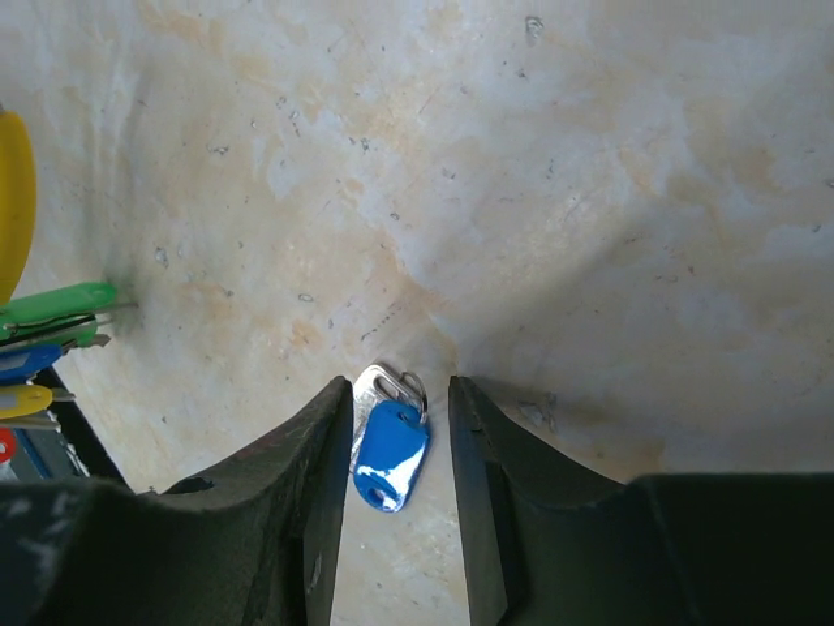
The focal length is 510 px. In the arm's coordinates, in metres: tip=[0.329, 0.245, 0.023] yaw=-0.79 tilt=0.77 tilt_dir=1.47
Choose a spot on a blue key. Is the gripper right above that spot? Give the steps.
Blue key: at (395, 444)
Where the gripper would land: (424, 373)
Error right in the image ≈ -0.008 m
Error up in the image ≈ -0.025 m
Image right, in the arm's axes = (cos(yaw), sin(yaw)) = (cos(-0.79), sin(-0.79)) = (0.704, -0.710)
Image up, in the arm's axes = (-sin(yaw), cos(yaw)) = (0.710, 0.704)
Move = error right × image right + error up × image up = -0.008 × (0.704, -0.710) + (-0.025) × (0.710, 0.704) = (-0.023, -0.012) m
Goal = tip + move = (0.329, 0.245) + (-0.023, -0.012) = (0.306, 0.233) m
Length of the move = √((-0.023)² + (-0.012)²) = 0.026 m
Lined up (within 0.02 m)? 0.026 ≥ 0.02, so no
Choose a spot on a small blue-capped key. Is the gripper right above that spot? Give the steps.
Small blue-capped key: at (21, 364)
Where the gripper would land: (424, 373)
Error right in the image ≈ -0.167 m
Error up in the image ≈ -0.019 m
Image right, in the arm's axes = (cos(yaw), sin(yaw)) = (cos(-0.79), sin(-0.79)) = (0.704, -0.710)
Image up, in the arm's axes = (-sin(yaw), cos(yaw)) = (0.710, 0.704)
Move = error right × image right + error up × image up = -0.167 × (0.704, -0.710) + (-0.019) × (0.710, 0.704) = (-0.131, 0.105) m
Goal = tip + move = (0.329, 0.245) + (-0.131, 0.105) = (0.198, 0.350) m
Length of the move = √((-0.131)² + 0.105²) = 0.168 m
Lined up (within 0.02 m)? 0.168 ≥ 0.02, so no
